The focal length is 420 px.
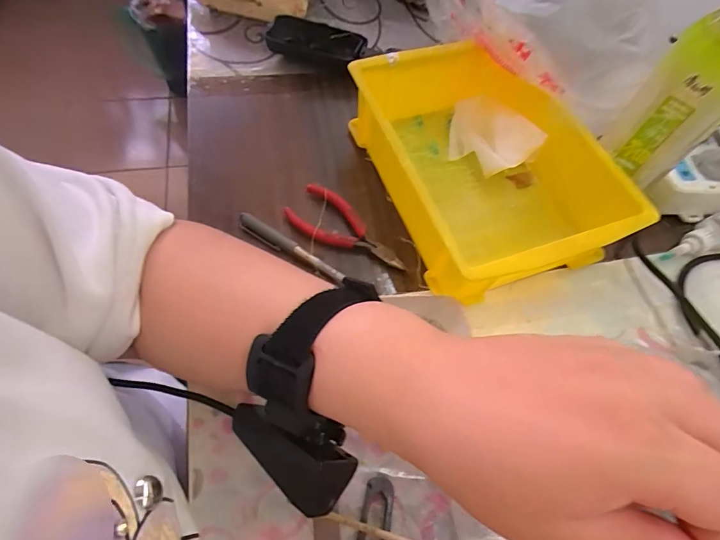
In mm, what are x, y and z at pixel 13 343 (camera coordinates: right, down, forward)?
(-128, 27, 157)

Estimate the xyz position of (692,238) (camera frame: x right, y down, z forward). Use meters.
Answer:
(0.312, -0.029, 0.397)

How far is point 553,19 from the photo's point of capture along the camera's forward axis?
0.317 m

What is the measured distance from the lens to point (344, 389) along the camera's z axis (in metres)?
0.175

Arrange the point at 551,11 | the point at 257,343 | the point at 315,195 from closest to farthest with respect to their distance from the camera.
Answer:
the point at 257,343, the point at 551,11, the point at 315,195

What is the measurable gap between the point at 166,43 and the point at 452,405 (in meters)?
1.372

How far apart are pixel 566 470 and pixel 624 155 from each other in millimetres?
313

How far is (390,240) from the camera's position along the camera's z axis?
0.394 metres

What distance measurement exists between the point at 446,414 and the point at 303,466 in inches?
3.43

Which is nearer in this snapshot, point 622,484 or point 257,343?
point 622,484

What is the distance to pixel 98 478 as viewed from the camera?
0.515 feet

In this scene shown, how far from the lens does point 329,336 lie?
7.36 inches

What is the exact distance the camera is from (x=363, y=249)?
1.227 feet

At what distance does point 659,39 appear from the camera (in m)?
0.358

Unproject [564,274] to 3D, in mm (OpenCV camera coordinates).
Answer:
(185, 4, 382)

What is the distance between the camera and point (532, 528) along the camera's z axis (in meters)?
0.139

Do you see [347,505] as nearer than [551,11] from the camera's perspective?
Yes

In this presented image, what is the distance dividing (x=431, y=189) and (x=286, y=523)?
12.12 inches

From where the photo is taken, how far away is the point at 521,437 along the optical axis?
144 mm

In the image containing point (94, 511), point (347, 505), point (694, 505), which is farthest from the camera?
point (347, 505)

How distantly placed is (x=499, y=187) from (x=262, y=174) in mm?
239

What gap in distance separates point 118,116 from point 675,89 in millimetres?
1658

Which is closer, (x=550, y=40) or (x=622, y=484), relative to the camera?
(x=622, y=484)
